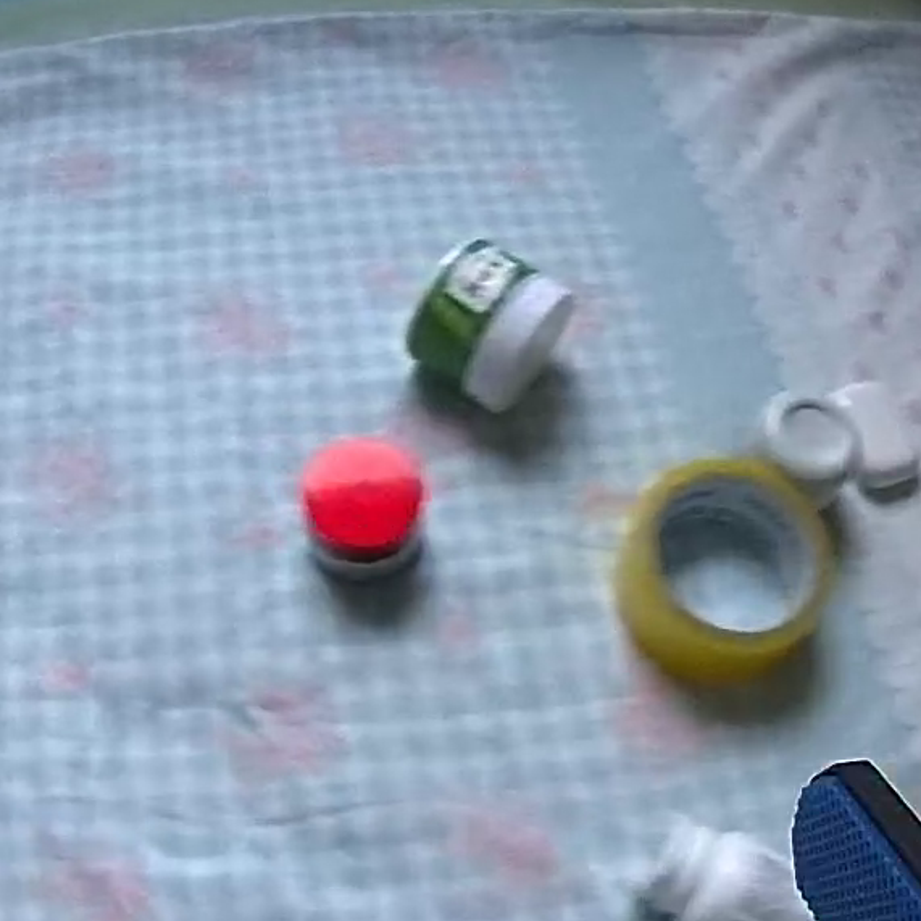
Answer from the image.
Q: Splitting the picture with one vertical line so the yellow tape roll and the red-capped jar land on different sides, which side gets the yellow tape roll: left or right?
A: right
Q: Sweeping the gripper from the image's right edge toward its left edge, which object does it meet first, the red-capped jar or the yellow tape roll?
A: the yellow tape roll
